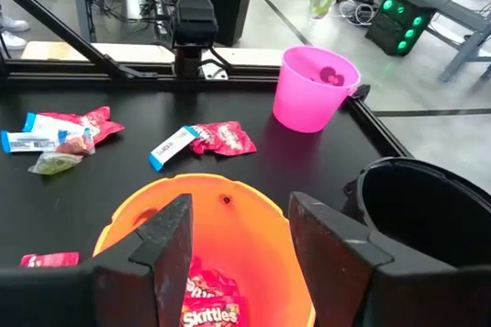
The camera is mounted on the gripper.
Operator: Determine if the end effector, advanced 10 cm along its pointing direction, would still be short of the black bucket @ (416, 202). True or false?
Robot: True.
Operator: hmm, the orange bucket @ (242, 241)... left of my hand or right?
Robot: right
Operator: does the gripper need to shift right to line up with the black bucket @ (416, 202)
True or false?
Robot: True.
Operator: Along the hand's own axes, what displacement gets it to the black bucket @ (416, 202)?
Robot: Right 25.7 cm, down 13.3 cm, forward 25.1 cm.
